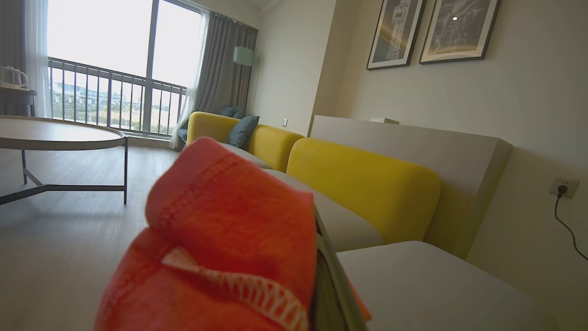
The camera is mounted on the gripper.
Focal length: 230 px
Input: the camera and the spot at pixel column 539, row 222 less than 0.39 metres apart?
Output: No
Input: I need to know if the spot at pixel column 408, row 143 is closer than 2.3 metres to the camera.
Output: Yes
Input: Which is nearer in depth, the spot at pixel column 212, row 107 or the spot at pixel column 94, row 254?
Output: The spot at pixel column 94, row 254 is closer.
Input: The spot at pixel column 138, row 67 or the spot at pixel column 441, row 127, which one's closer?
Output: The spot at pixel column 441, row 127, I think.
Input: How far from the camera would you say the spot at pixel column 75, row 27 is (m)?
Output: The depth is 2.51 metres.
